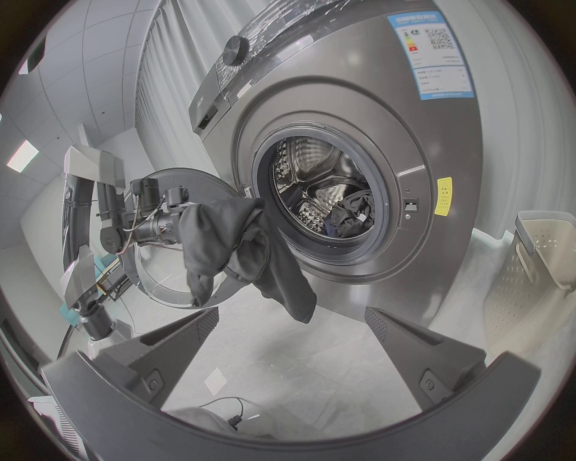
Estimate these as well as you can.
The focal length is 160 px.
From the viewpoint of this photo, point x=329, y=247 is 0.41 meters away.
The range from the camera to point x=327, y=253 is 0.40 meters.
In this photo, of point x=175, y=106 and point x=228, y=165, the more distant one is point x=175, y=106.
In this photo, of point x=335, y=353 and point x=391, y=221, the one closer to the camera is point x=391, y=221.
